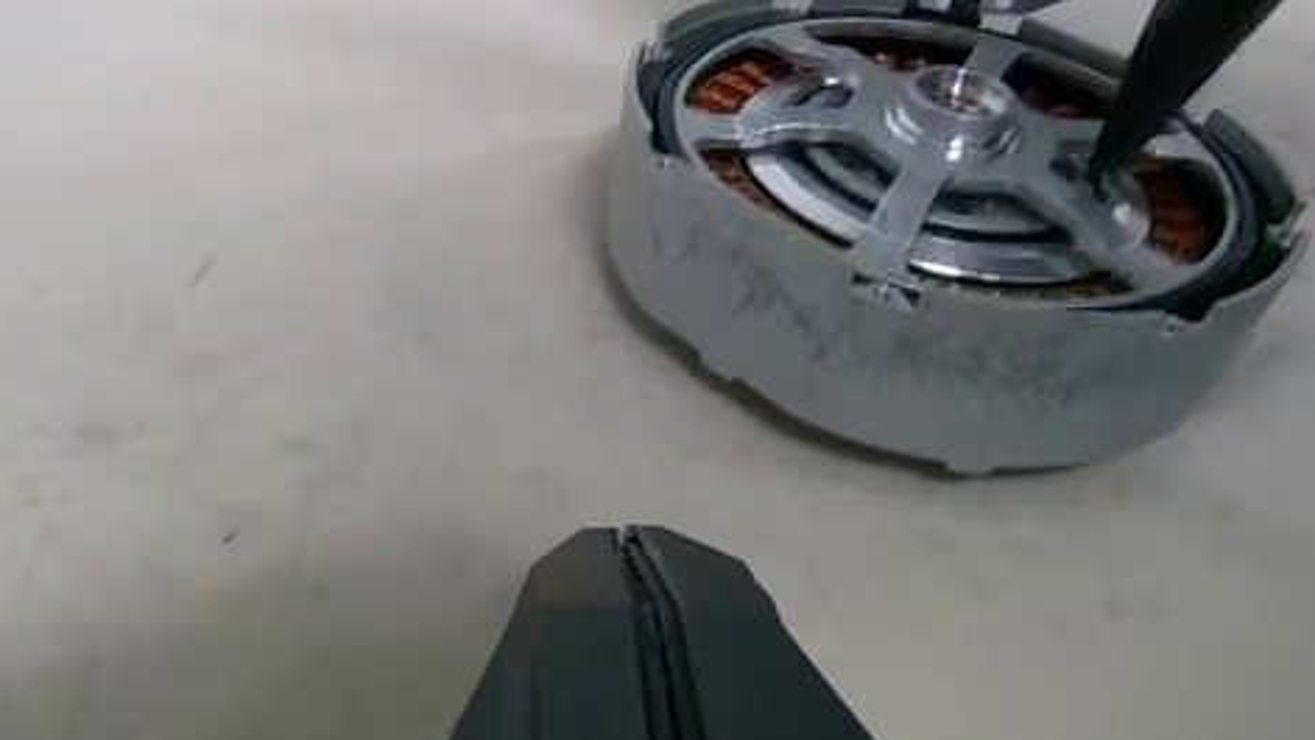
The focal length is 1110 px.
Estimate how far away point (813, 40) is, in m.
0.171
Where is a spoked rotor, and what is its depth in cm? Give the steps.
Position in the image: (933, 143)
Edge pixels: (664, 120), (1240, 193)
Apparent size = √((1240 − 664)² + (193 − 120)²) = 581 px
True size ≈ 8.1 cm
Distance = focal length × true size ÷ apparent size = 1110 × 8.1 ÷ 581 = 15.5 cm
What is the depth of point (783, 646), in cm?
7.4
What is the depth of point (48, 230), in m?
0.167
